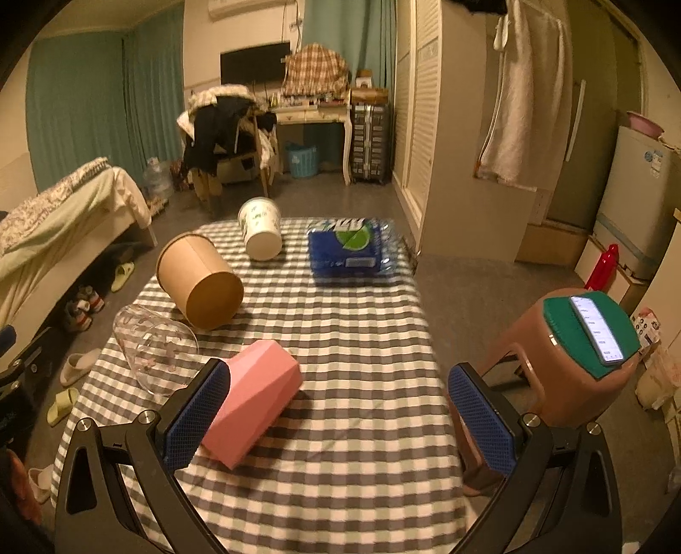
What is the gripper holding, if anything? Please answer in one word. Nothing
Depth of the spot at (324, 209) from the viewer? 178.7 centimetres
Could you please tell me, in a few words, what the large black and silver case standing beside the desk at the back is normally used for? Carrying belongings when travelling
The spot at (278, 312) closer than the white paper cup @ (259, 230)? yes
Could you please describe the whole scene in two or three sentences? This is a lived-in room with a table in the foreground covered by a black and white checked cloth, holding several containers, a pink faceted object and a blue plastic package. A bed with shoes beside it is on the left, and a stool with a phone on it is on the right. At the back there are teal curtains, a dark screen on the wall, a cluttered desk and a chair piled with clothes.
